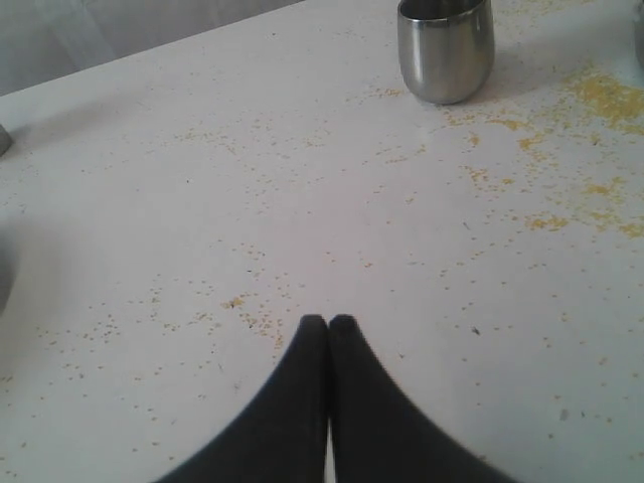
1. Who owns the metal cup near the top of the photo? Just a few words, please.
Can't tell from the photo.
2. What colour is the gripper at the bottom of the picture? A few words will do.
Black.
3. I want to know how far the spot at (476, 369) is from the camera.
23.9 cm
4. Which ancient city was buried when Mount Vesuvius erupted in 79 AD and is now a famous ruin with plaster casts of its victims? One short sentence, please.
It was Pompeii, in what is now Italy.
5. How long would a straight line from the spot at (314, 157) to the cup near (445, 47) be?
12.8 cm
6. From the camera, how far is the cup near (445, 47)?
36.2 cm
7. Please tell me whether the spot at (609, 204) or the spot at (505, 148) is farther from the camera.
the spot at (505, 148)
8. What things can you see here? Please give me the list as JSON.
["shiny metal cup", "partly visible metallic objects at the edges", "pale tabletop", "scattered orange-yellow crumbs or grains", "dark gripper fingers"]
